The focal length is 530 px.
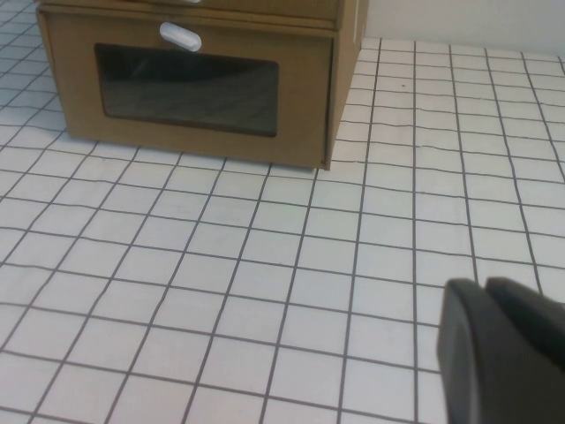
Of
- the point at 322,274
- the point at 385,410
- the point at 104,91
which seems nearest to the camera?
the point at 385,410

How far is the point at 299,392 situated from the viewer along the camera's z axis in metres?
0.352

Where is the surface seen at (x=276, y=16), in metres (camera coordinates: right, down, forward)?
(0.001, -0.169, 0.450)

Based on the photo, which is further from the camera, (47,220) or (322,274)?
(47,220)

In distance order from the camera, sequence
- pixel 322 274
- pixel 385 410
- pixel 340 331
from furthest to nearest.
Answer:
1. pixel 322 274
2. pixel 340 331
3. pixel 385 410

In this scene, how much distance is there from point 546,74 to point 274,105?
39.9 centimetres

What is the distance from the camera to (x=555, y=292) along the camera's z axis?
0.413m

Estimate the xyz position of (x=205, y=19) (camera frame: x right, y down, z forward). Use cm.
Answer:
(-6.1, -17.2, 46.5)

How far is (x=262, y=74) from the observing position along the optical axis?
485 mm

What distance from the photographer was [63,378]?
0.362 m

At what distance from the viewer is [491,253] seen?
44.5cm

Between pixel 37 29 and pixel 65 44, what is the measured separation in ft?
1.194

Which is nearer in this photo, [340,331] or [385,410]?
[385,410]

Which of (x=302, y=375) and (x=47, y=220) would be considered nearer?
(x=302, y=375)

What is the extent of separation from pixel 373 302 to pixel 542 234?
0.559 feet

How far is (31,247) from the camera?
45.7cm

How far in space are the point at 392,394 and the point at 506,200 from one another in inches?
9.47

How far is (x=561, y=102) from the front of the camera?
0.630 metres

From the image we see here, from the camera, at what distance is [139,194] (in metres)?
0.510

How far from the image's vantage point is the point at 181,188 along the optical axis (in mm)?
517

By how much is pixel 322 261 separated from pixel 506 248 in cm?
15.4

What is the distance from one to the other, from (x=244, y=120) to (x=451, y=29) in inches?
15.46

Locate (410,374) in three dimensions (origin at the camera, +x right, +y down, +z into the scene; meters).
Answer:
(0.090, 0.105, 0.361)
